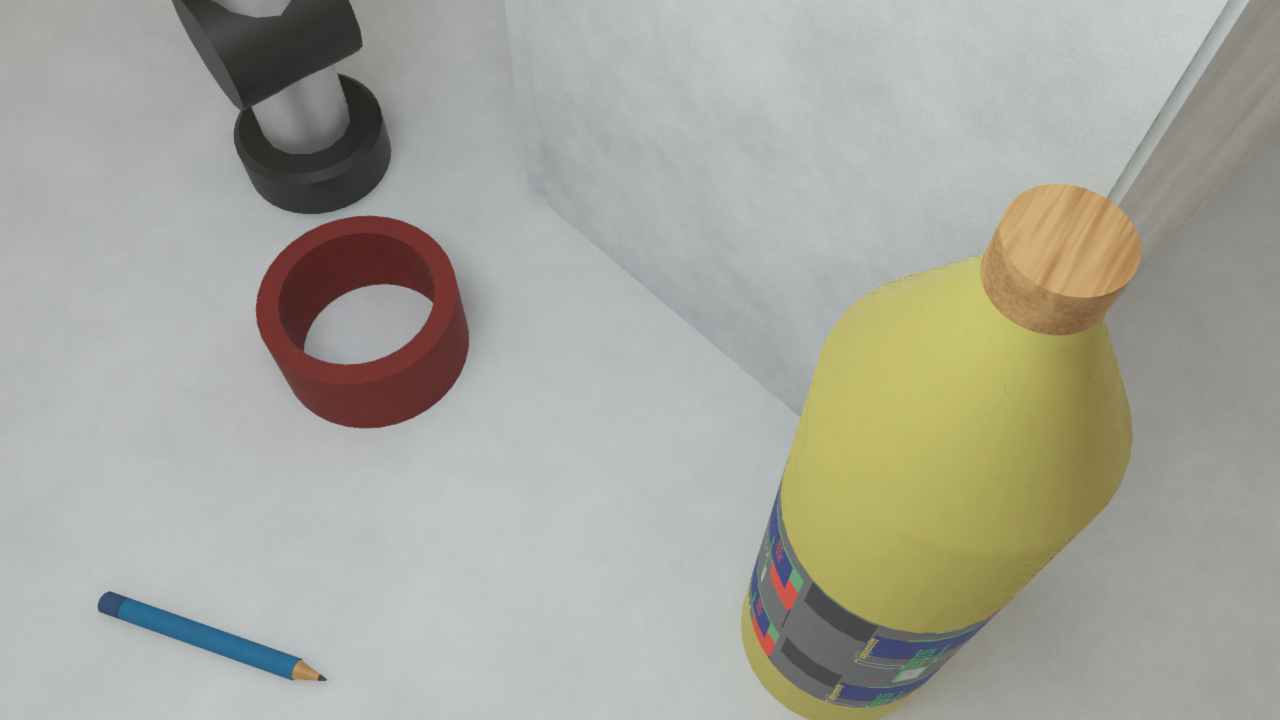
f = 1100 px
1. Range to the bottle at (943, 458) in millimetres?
275 mm.
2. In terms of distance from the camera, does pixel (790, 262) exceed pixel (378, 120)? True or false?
False.
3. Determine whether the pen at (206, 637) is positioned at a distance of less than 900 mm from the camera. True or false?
True.
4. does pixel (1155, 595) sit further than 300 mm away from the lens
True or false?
True.
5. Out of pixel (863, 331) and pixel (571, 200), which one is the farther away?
Pixel (571, 200).
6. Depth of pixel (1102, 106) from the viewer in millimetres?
300 mm.
